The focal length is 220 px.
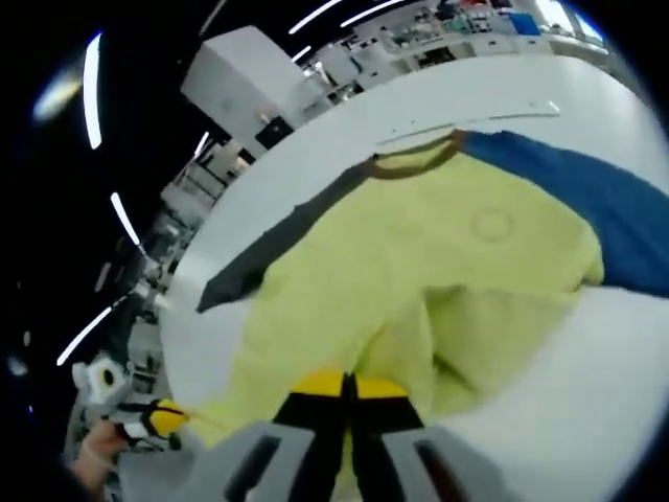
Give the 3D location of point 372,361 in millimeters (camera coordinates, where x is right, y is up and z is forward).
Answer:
(17, -55, 122)

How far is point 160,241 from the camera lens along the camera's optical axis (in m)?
4.03

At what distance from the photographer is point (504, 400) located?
7.7cm

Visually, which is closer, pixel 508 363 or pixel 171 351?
pixel 508 363

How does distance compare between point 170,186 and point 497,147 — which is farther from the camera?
point 170,186

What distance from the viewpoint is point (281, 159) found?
702mm

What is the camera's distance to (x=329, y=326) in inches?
6.85

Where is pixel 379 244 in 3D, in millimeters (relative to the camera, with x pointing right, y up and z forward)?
(31, 21, 190)

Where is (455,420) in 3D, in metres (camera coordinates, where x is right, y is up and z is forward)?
(0.060, -0.083, 0.087)

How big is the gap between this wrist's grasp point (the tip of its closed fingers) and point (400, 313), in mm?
37

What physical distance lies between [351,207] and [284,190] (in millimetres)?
268

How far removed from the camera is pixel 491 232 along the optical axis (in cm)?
12.9

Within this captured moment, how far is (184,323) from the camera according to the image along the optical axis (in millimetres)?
468

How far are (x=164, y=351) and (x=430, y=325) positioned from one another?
0.82 m

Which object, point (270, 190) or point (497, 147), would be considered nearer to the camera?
point (497, 147)

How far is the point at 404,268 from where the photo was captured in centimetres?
16.0

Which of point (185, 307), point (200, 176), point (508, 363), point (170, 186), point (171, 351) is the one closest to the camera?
point (508, 363)

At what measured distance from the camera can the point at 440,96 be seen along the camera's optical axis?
30.3cm

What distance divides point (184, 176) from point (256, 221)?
6085 mm

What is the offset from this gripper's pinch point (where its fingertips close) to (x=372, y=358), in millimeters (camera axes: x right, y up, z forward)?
(5, 2, -4)

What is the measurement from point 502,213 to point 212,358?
40.5cm

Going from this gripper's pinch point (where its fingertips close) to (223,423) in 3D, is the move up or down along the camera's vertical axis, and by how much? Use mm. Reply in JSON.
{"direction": "down", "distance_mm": 121}

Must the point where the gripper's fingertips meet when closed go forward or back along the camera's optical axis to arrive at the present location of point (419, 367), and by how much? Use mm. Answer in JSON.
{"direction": "back", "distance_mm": 19}

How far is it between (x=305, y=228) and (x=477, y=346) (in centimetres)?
24.7

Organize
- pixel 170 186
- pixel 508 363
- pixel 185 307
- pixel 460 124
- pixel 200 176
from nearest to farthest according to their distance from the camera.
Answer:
pixel 508 363
pixel 460 124
pixel 185 307
pixel 170 186
pixel 200 176

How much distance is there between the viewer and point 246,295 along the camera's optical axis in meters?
0.31

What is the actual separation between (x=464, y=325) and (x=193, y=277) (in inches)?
31.17
